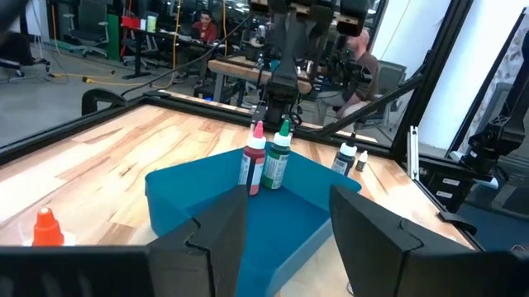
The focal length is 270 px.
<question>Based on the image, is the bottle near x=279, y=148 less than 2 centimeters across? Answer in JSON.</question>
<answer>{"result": false}</answer>
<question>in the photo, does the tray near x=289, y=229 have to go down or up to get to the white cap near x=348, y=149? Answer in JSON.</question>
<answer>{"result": "up"}</answer>
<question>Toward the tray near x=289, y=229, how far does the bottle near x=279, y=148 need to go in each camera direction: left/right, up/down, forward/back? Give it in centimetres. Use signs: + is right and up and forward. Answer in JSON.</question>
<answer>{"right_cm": 1.1, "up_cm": -11.6, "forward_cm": -6.0}</answer>
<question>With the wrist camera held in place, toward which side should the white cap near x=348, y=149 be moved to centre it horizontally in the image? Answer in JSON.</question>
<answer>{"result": "left"}</answer>
